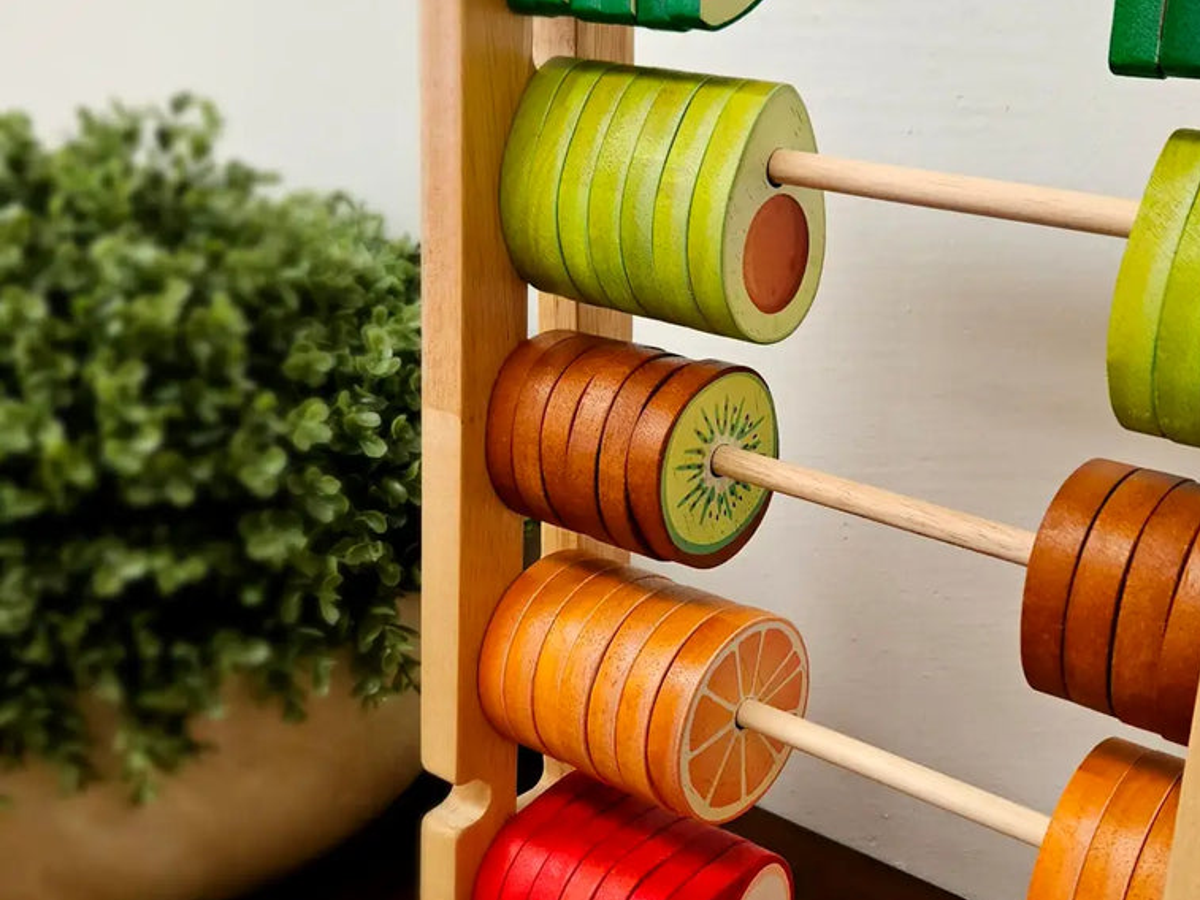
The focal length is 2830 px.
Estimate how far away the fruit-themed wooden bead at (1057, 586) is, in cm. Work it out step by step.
Edge pixels: (1101, 459), (1037, 692)
Physical span ~ 4.2 cm
Span in pixels = sqrt((1101 - 1037)**2 + (692 - 459)**2) = 242 px
Distance = focal length * physical span / span in pixels = 2830 * 4.2 / 242 = 49.1 cm
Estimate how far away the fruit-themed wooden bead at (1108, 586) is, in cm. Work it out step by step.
Edge pixels: (1146, 470), (1080, 704)
Physical span ~ 4.2 cm
Span in pixels = sqrt((1146 - 1080)**2 + (704 - 470)**2) = 243 px
Distance = focal length * physical span / span in pixels = 2830 * 4.2 / 243 = 48.9 cm
